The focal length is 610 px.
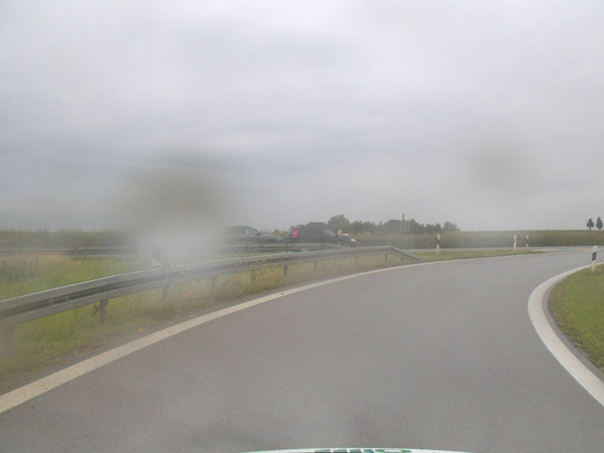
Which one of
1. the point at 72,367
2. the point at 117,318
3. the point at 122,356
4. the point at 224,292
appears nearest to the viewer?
the point at 72,367

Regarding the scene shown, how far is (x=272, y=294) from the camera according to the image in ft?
42.2

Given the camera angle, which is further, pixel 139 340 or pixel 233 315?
pixel 233 315

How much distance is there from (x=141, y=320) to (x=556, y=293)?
9.84 m

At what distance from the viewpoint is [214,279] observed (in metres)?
14.3

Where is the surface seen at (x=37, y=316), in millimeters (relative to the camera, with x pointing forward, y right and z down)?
(7167, -3031, 991)

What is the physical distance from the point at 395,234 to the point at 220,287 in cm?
3711

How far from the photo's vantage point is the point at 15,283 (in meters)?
13.4

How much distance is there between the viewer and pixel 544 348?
799cm

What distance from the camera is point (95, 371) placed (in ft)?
20.0

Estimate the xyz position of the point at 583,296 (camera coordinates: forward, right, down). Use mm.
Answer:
(13111, 6166, 1477)

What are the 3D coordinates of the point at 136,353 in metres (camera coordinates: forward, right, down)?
(6.92, -1.85, 1.36)

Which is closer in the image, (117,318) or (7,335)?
(7,335)

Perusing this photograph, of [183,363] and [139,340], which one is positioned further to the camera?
[139,340]

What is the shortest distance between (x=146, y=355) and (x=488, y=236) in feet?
154

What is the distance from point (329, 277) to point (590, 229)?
46.6 meters

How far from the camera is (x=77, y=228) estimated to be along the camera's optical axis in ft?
136

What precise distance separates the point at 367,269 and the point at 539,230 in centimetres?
3682

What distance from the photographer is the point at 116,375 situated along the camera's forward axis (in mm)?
6022

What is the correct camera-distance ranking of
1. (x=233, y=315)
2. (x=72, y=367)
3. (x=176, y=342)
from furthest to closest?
1. (x=233, y=315)
2. (x=176, y=342)
3. (x=72, y=367)

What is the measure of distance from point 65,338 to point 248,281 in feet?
21.3

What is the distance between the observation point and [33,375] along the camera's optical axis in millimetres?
5881

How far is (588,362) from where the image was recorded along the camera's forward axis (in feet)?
23.2
